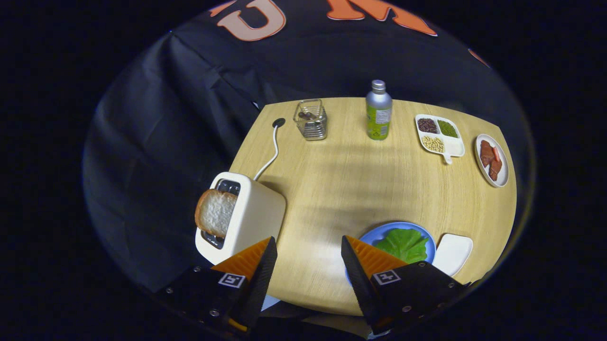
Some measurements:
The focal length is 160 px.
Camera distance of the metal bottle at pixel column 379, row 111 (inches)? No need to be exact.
Roughly 12 inches
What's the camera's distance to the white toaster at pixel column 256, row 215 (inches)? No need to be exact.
Roughly 12 inches
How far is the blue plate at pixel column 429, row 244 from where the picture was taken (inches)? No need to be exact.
Roughly 9 inches
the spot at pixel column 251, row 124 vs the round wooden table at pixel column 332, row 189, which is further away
The spot at pixel column 251, row 124
